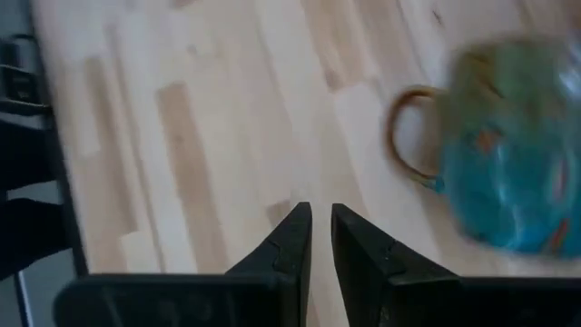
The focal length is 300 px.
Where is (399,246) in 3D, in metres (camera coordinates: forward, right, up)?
(0.071, 0.025, -0.020)

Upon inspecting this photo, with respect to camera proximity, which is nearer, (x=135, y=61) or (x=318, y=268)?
(x=318, y=268)

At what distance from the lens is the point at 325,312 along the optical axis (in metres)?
0.240

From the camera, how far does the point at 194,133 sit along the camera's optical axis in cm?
29.4

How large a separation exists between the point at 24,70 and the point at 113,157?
0.488 ft

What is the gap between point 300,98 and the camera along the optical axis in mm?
264

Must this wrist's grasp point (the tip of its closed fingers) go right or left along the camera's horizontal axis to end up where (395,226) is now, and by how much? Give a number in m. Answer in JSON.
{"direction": "right", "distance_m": 0.067}

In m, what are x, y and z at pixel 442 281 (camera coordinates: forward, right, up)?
(0.039, 0.020, -0.016)

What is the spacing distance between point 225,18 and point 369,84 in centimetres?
16.3

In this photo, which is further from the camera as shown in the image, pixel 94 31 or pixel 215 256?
pixel 94 31

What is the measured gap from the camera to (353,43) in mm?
254

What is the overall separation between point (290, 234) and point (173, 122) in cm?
26.6

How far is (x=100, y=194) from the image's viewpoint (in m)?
0.324

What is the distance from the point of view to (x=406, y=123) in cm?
23.6

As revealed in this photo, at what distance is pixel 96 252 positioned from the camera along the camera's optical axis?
1.046ft

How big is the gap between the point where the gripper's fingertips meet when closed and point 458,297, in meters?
0.074

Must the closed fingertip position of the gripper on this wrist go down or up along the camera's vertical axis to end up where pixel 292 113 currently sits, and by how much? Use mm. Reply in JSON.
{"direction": "up", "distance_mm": 64}

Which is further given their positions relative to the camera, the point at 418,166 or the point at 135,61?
the point at 135,61

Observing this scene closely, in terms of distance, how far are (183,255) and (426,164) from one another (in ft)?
0.771

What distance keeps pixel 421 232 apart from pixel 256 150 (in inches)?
6.10

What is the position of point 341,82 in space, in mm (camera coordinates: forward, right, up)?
(254, 39, 71)

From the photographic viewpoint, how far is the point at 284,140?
265 millimetres

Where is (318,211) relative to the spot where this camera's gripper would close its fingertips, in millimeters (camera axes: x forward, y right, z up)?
(141, 8, -21)

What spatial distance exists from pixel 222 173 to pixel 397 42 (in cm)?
19.2

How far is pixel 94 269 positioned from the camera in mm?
318
